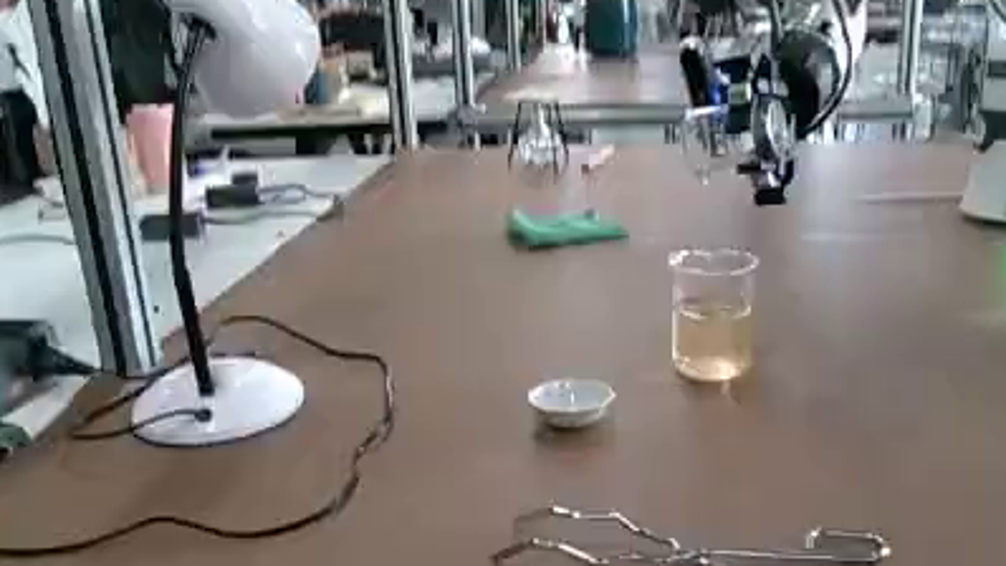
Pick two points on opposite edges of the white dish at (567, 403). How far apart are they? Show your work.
Physical size ~ 6.2 cm
Edges: (529, 404), (610, 404)
Size in pixels = 610 - 529 = 81 px
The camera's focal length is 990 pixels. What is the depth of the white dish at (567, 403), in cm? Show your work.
Depth = focal length * physical size / size in pixels = 990 * 6.2 / 81 = 75.8 cm
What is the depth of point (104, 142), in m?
0.823
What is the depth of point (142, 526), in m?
0.643
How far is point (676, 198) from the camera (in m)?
1.509
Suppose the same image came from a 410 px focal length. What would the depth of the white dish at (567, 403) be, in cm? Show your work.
Depth = focal length * physical size / size in pixels = 410 * 6.2 / 81 = 31.4 cm
